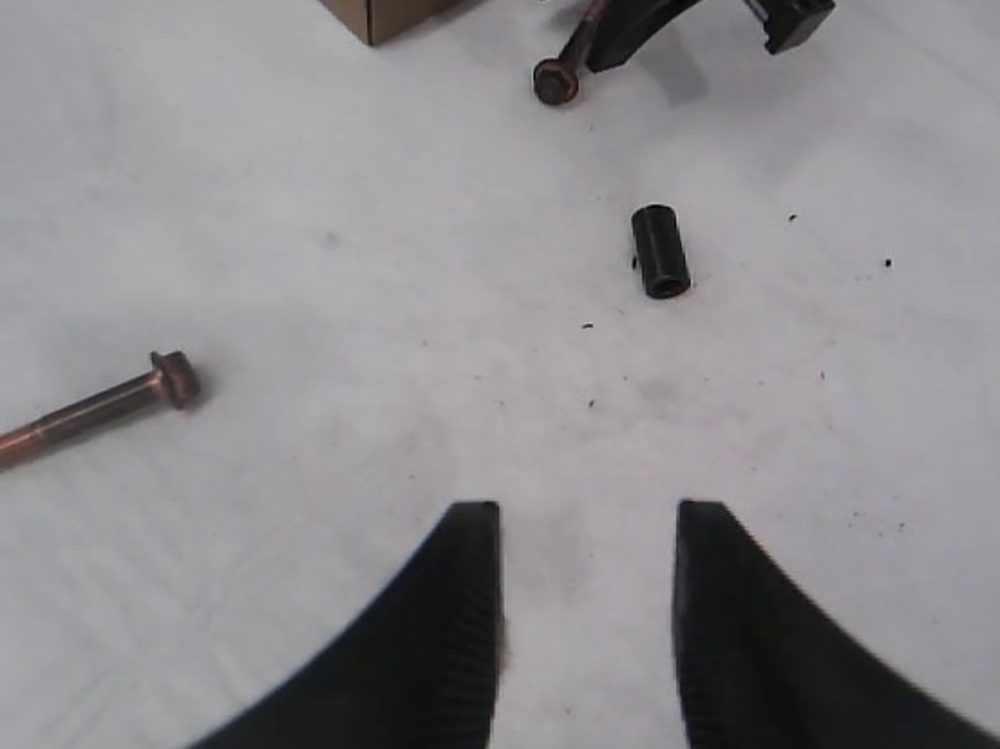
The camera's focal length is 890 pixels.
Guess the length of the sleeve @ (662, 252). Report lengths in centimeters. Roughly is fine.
It's 4 centimeters long.
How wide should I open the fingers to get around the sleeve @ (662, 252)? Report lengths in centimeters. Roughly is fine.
It measures about 2 centimeters.
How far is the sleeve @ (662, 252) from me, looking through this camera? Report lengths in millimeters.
Around 339 millimeters.
